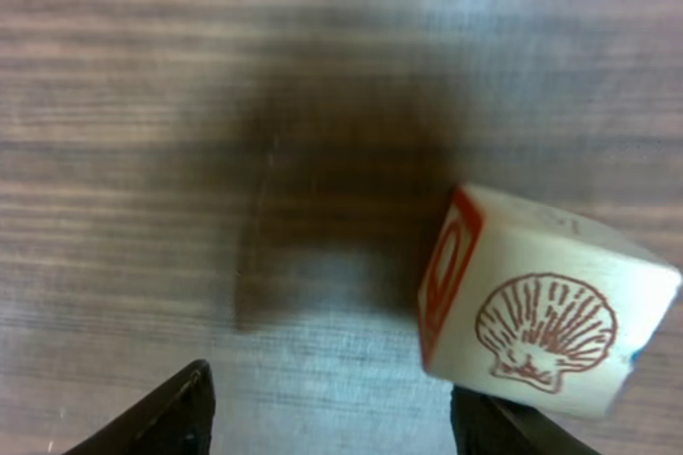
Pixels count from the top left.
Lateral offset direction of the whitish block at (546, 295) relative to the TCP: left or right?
Right

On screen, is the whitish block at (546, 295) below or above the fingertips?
Above

